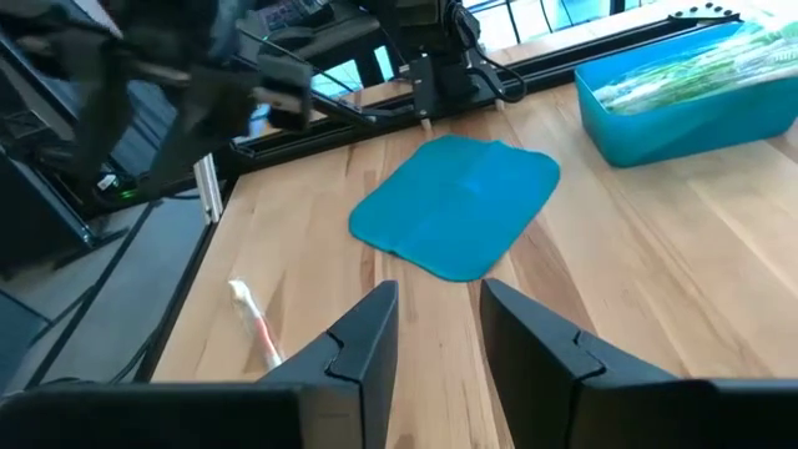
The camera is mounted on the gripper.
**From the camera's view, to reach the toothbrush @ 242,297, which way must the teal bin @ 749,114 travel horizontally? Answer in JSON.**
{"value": "left"}

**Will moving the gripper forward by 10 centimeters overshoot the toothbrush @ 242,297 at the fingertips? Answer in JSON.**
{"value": false}

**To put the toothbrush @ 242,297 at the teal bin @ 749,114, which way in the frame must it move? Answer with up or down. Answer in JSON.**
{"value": "up"}

